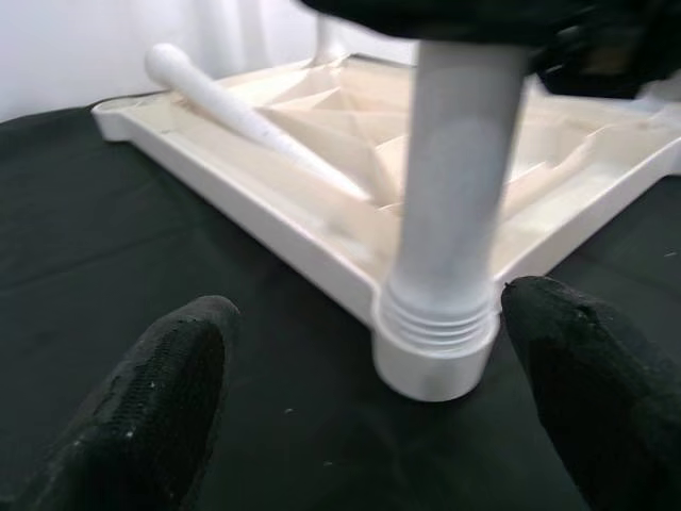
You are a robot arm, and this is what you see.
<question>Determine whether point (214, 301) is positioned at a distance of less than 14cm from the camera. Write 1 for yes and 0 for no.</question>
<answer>1</answer>
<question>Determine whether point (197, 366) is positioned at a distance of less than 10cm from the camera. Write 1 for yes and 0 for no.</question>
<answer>1</answer>
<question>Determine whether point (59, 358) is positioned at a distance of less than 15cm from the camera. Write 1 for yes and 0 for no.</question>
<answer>0</answer>
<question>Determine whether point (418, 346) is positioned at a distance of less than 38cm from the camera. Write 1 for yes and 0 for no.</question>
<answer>1</answer>
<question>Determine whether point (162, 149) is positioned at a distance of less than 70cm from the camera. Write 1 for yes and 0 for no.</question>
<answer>1</answer>
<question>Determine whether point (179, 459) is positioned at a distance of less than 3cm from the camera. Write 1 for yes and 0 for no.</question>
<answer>0</answer>
